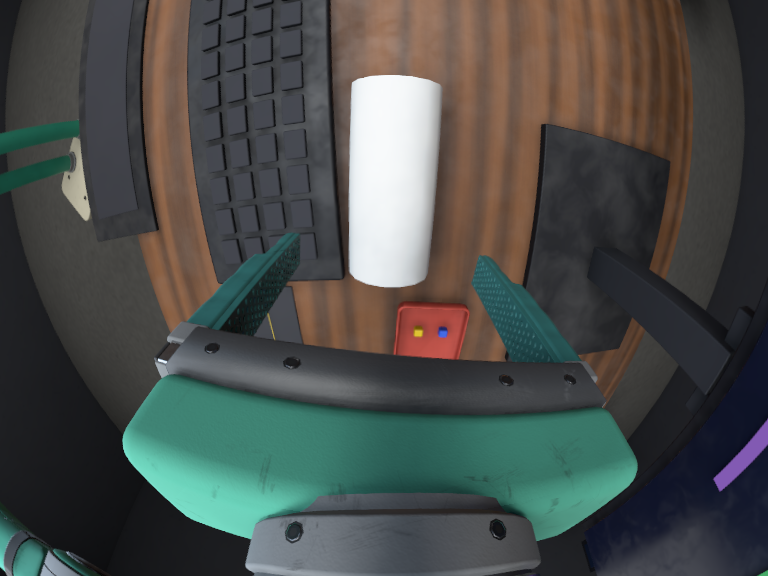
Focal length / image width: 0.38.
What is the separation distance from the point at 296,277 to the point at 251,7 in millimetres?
358

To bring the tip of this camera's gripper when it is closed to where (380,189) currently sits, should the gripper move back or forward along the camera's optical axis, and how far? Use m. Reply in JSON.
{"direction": "forward", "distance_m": 0.041}

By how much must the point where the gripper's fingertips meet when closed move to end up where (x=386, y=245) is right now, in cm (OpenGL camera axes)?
(-0.1, 1.9, -6.4)

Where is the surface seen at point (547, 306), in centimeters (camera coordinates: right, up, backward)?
(24.3, -2.8, -38.7)

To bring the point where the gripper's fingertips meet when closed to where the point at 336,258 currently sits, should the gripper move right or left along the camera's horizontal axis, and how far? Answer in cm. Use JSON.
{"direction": "left", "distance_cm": 6.2}

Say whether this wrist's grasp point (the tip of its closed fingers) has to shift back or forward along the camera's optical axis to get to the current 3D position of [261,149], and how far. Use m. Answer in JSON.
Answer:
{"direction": "forward", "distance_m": 0.076}

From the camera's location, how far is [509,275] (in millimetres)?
382

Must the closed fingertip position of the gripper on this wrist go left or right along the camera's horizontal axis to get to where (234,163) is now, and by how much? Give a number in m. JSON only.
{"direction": "left", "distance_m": 0.179}

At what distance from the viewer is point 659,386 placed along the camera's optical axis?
1.653 meters

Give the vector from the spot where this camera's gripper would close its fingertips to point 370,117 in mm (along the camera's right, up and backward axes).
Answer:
(-15, 126, -15)

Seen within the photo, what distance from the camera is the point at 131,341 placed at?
1.430 m

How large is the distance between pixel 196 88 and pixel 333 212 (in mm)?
247

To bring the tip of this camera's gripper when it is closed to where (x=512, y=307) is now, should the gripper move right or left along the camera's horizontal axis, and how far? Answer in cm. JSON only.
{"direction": "right", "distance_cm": 6.4}

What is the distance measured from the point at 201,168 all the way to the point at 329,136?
17.1cm

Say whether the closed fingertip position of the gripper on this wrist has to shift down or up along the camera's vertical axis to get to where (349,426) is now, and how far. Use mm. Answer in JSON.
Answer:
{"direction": "down", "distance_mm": 50}

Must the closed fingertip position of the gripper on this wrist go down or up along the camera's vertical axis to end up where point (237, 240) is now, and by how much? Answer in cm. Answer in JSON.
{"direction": "up", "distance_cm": 4.0}

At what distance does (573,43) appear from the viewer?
225 mm

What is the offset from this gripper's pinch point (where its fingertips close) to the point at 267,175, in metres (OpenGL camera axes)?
(-0.137, 0.107, -0.091)

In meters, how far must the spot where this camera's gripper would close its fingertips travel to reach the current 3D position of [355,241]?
0.090

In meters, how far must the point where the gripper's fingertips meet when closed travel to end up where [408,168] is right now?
0.091
